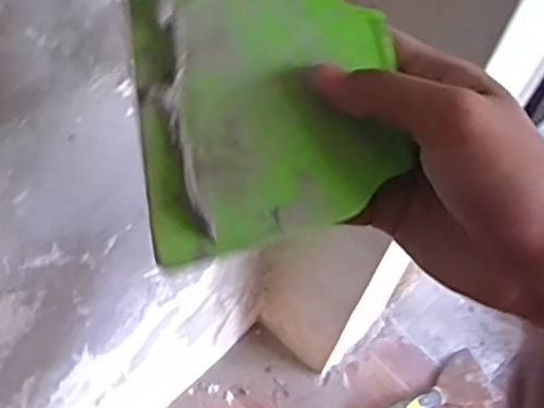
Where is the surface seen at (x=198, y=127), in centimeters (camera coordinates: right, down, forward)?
(-2.9, -3.0, 27.1)

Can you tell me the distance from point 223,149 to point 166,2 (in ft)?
0.21

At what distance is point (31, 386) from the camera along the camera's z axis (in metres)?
0.64

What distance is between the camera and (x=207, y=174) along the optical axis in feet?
0.86

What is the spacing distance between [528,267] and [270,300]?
878 millimetres

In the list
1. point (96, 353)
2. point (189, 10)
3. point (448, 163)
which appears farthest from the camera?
point (96, 353)

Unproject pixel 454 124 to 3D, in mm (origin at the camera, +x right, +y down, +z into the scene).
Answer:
(65, -28, 248)

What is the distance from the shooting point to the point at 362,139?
276 millimetres

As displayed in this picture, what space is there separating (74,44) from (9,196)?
109mm

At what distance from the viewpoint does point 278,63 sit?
28.0cm

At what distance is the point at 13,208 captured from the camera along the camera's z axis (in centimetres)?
42.4

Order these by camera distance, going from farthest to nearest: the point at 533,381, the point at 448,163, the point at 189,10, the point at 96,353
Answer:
the point at 96,353 → the point at 533,381 → the point at 189,10 → the point at 448,163

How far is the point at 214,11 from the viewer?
28.1 cm

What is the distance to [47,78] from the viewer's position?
368mm

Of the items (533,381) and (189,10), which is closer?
(189,10)

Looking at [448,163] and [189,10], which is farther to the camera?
[189,10]

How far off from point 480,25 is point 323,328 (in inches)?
29.13

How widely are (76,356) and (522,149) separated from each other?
537 mm

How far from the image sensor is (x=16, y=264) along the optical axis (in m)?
0.48

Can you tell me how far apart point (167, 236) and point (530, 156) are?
135mm

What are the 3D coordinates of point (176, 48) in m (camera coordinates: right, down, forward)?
(-0.038, -0.061, 0.271)

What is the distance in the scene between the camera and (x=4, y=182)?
1.319 ft
